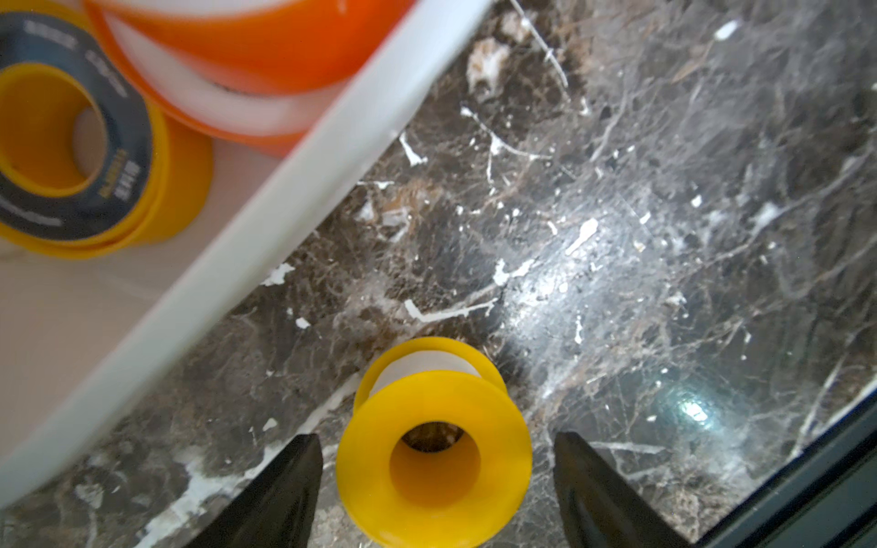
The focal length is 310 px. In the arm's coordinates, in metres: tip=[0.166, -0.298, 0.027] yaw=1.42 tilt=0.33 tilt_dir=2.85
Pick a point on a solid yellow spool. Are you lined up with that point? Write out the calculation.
Solid yellow spool: pixel (440, 499)
Going straight down, the gripper lands at: (432, 410)
Error right in the image ≈ 0.001 m
Error up in the image ≈ -0.015 m
Image right, in the arm's axes = (cos(yaw), sin(yaw)) = (cos(1.42), sin(1.42)) = (0.150, 0.989)
Image up, in the arm's axes = (-sin(yaw), cos(yaw)) = (-0.989, 0.150)
Move = error right × image right + error up × image up = 0.001 × (0.150, 0.989) + (-0.015) × (-0.989, 0.150) = (0.015, -0.001) m
Goal = tip + move = (0.166, -0.298) + (0.015, -0.001) = (0.181, -0.299) m
Distance to move = √(0.015² + (-0.001)²) = 0.015 m
Lined up (within 0.02 m)? 0.015 < 0.02, so yes
